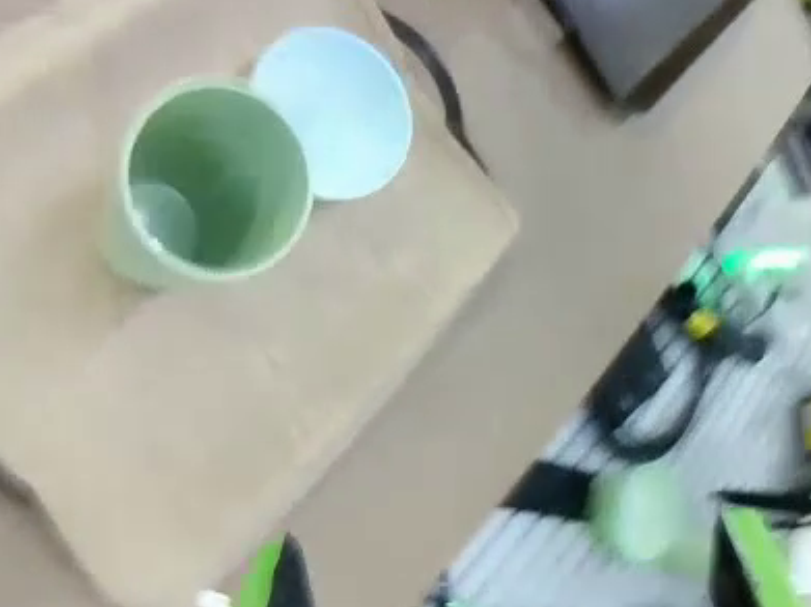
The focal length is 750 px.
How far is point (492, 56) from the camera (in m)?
0.621
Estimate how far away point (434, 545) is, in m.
0.554
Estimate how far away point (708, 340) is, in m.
0.976
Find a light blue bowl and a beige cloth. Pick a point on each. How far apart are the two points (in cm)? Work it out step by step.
Light blue bowl: at (334, 88), depth ≈ 47.2 cm
Beige cloth: at (169, 421), depth ≈ 43.9 cm
Difference across the image ≈ 23.4 cm
Depth difference = 47.2 - 43.9 = 3.3 cm
Distance = sqrt(difference across the image^2 + depth difference^2) = sqrt(23.4^2 + 3.3^2) = 23.6 cm
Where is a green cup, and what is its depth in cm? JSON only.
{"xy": [210, 193], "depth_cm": 42.0}
